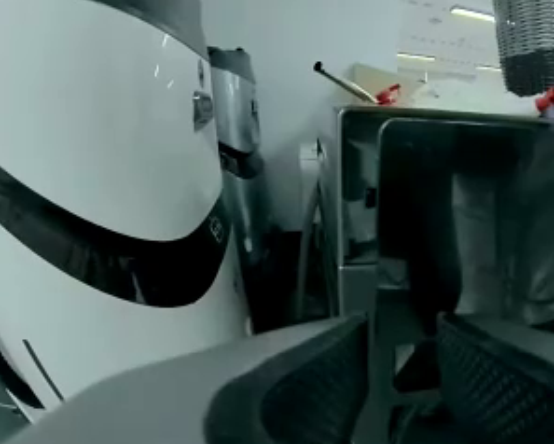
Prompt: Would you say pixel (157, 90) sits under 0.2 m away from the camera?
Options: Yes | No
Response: No

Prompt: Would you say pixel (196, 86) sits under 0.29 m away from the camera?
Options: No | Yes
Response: No

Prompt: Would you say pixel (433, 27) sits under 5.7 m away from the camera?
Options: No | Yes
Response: Yes

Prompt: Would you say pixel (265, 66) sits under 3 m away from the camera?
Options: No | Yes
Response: Yes

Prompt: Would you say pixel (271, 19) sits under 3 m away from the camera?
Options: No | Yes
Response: Yes

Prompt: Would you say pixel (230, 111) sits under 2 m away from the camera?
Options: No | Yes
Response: Yes

